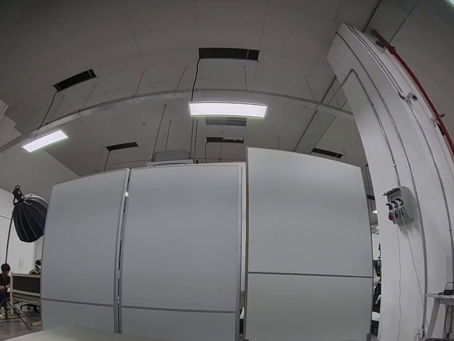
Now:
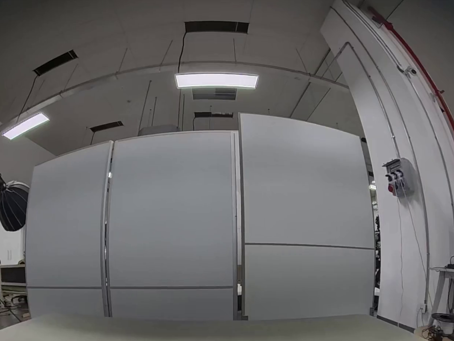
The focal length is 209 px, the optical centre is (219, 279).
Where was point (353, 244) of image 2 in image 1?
[352, 273]
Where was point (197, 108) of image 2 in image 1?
[209, 133]
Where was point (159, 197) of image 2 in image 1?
[170, 225]
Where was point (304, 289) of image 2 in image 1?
[303, 315]
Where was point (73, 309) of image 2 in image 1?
[84, 324]
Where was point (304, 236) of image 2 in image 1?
[303, 266]
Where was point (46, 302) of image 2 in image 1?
[60, 315]
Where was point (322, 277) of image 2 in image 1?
[320, 305]
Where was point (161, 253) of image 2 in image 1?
[170, 277]
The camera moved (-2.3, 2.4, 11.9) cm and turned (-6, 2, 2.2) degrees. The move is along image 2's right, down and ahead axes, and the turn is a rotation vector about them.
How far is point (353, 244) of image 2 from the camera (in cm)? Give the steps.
Same point in image 1: (352, 273)
Lens distortion: too large to triangulate
Depth by eye ≈ 149.4 cm
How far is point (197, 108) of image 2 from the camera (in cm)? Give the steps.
Same point in image 1: (209, 133)
Lens distortion: too large to triangulate
Depth by eye ≈ 510.6 cm
